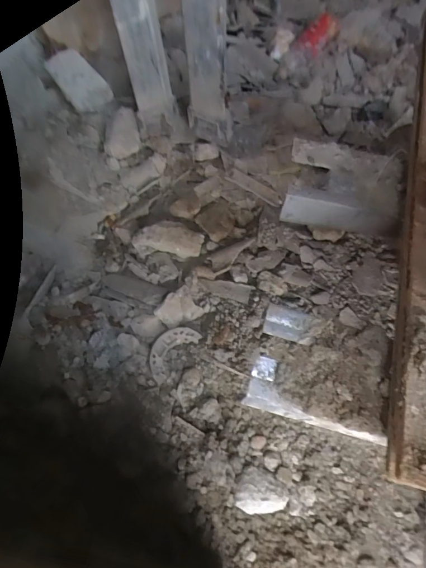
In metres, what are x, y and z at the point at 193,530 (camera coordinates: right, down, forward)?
(-0.024, 0.310, 0.446)

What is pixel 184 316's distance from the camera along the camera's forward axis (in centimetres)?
59.0

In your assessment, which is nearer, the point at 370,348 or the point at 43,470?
the point at 370,348

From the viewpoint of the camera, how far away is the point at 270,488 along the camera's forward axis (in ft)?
1.529

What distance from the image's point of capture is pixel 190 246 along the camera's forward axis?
0.629m

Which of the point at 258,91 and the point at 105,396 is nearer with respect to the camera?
the point at 105,396

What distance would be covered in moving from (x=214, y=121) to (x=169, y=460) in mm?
578

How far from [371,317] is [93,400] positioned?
46.1 cm

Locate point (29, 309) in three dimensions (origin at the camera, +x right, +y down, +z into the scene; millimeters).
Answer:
(-306, 43, 592)

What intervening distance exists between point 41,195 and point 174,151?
0.293 metres

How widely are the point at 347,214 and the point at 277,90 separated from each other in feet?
2.121

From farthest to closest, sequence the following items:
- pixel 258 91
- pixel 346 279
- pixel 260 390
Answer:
pixel 258 91, pixel 346 279, pixel 260 390

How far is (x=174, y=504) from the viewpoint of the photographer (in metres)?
0.457

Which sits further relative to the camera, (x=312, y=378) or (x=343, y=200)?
(x=343, y=200)

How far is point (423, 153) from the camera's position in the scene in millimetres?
311

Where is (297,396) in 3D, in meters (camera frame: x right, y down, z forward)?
(0.061, 0.081, 0.256)

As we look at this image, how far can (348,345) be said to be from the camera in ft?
0.885

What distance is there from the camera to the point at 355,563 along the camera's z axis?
17.13 inches

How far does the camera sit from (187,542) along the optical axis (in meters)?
0.433

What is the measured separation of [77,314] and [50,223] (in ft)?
0.610

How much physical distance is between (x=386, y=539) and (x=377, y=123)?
76.1 cm

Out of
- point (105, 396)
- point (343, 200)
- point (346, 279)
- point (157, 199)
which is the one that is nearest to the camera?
point (343, 200)

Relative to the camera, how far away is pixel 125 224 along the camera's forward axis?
680 mm
